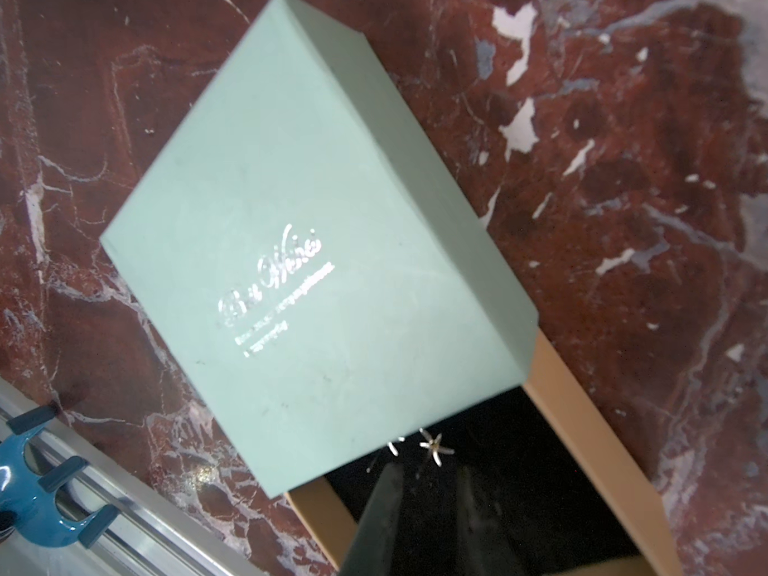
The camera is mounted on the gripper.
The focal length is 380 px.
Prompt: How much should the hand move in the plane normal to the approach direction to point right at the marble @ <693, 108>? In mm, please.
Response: It's 61 millimetres right and 79 millimetres up in the gripper's frame.

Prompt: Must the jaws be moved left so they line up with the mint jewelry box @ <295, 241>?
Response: Yes.

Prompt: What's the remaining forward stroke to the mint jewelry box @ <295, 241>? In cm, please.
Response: 1.9 centimetres forward.

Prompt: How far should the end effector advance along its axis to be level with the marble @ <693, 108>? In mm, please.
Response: Around 32 millimetres forward.

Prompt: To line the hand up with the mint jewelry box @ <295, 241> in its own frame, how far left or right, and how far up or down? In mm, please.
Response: Shift 32 millimetres left and 53 millimetres up.

